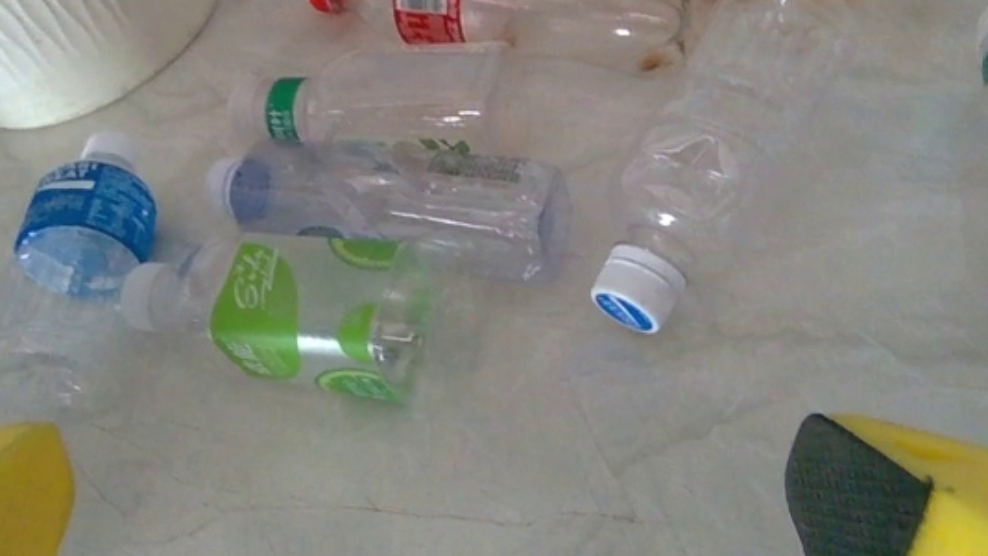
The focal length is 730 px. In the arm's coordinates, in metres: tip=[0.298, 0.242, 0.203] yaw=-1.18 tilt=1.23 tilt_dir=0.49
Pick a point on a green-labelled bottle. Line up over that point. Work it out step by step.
Green-labelled bottle: at (281, 320)
Where the gripper would land: below the picture
Error right in the picture ≈ -0.093 m
Error up in the picture ≈ 0.117 m
Picture right, in the arm's axes = (cos(yaw), sin(yaw)) = (cos(-1.18), sin(-1.18)) = (0.381, -0.925)
Picture up, in the arm's axes = (-sin(yaw), cos(yaw)) = (0.925, 0.381)
Move = error right · picture right + error up · picture up = -0.093 · (0.381, -0.925) + 0.117 · (0.925, 0.381) = (0.073, 0.131) m
Goal = tip + move = (0.298, 0.242) + (0.073, 0.131) = (0.371, 0.373) m
Distance to move = √(0.073² + 0.131²) = 0.150 m
Lined up before moving (within 0.02 m)? 0.150 ≥ 0.02, so no
